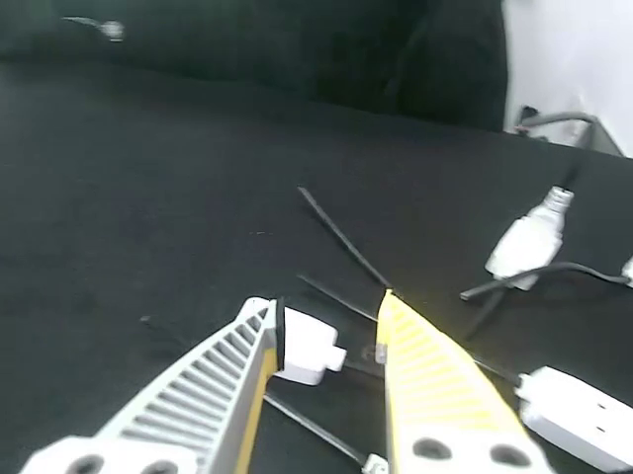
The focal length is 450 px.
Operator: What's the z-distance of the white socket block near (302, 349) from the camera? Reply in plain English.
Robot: Approximately 8.7 inches.
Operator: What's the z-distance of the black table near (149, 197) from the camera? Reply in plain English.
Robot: Approximately 12.2 inches.
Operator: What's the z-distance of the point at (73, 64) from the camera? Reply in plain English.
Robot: Approximately 16.8 inches.
